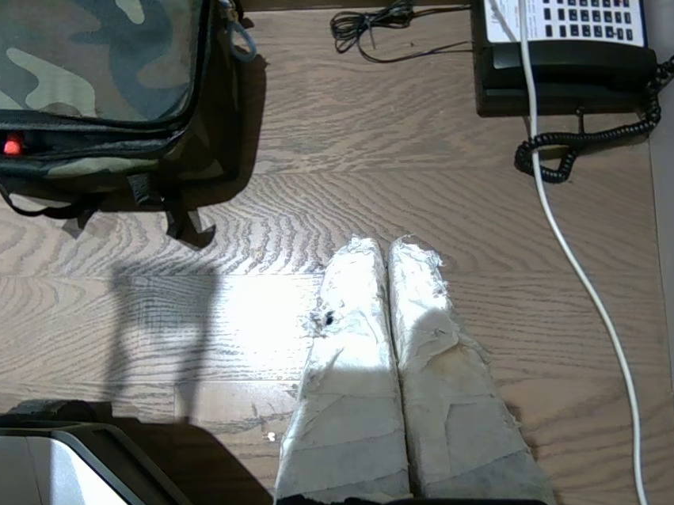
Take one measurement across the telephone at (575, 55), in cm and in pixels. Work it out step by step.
Real size ~ 21.0 cm
Endpoints: (473, 58), (654, 54)
Apparent size = sqrt((654 - 473)**2 + (58 - 54)**2) = 181 px
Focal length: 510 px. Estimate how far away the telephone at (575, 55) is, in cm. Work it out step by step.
Depth = focal length * real size / apparent size = 510 * 21.0 / 181 = 59.2 cm
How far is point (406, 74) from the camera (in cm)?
67.1
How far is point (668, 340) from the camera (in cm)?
61.6
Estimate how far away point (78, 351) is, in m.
0.638
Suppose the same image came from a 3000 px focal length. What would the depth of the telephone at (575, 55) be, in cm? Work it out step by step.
Depth = focal length * real size / apparent size = 3000 * 21.0 / 181 = 348.1 cm
